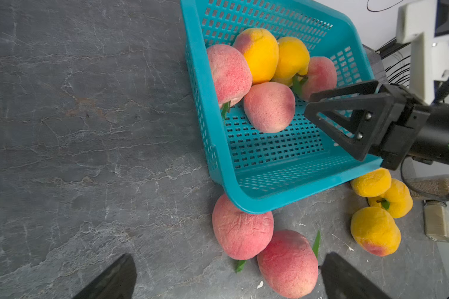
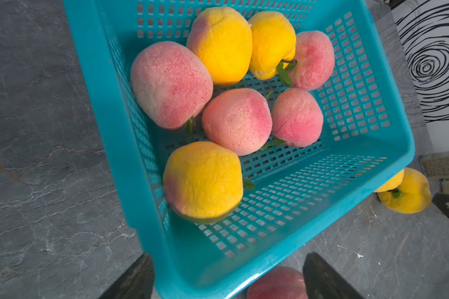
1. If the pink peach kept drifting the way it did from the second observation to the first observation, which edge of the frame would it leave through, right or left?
right
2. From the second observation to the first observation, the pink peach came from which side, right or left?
left
